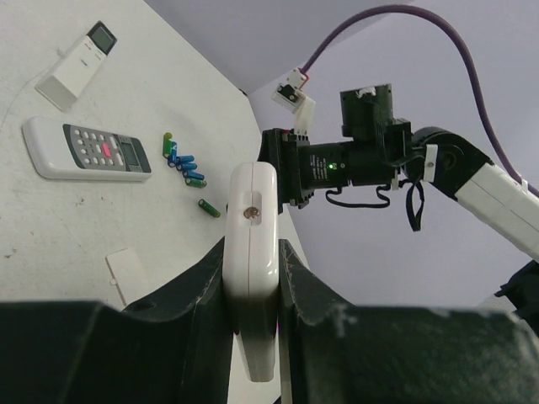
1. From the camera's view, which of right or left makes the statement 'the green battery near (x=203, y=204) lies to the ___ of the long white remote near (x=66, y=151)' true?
right
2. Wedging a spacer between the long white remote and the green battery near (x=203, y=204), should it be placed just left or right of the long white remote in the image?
right
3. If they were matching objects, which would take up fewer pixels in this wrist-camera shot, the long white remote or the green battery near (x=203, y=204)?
the green battery
